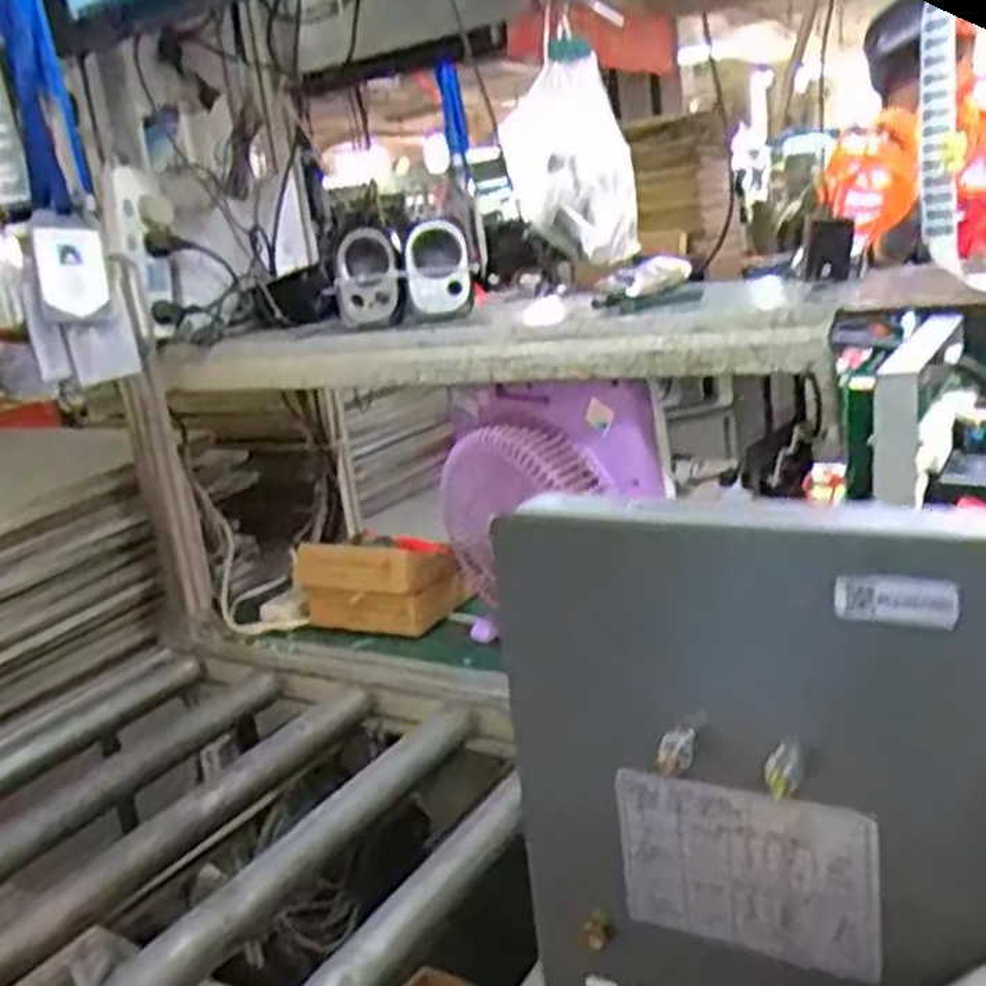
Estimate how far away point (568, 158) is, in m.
1.172
